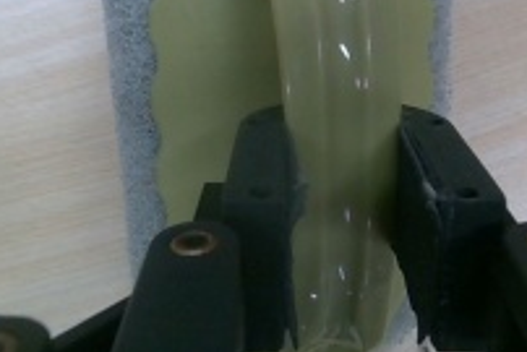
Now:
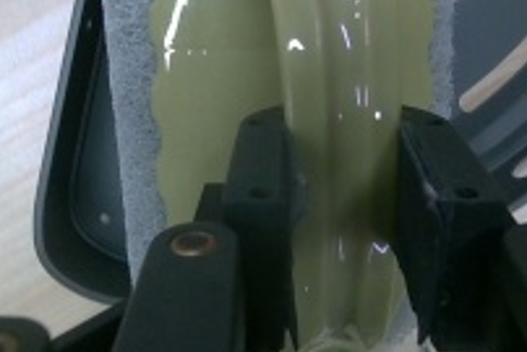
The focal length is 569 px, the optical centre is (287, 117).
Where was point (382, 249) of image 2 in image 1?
moved
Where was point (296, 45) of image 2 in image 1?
moved
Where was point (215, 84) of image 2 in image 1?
moved
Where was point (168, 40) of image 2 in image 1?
moved
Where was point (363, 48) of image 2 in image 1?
moved
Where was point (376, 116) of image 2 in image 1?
moved
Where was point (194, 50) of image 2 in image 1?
moved
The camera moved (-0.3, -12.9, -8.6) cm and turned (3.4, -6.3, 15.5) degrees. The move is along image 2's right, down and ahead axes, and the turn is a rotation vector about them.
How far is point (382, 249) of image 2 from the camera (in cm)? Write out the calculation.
Same point in image 1: it moved, so can't triangulate
Depth ≈ 10.5 cm
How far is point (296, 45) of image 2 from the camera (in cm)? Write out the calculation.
Same point in image 1: it moved, so can't triangulate
Depth ≈ 9.4 cm
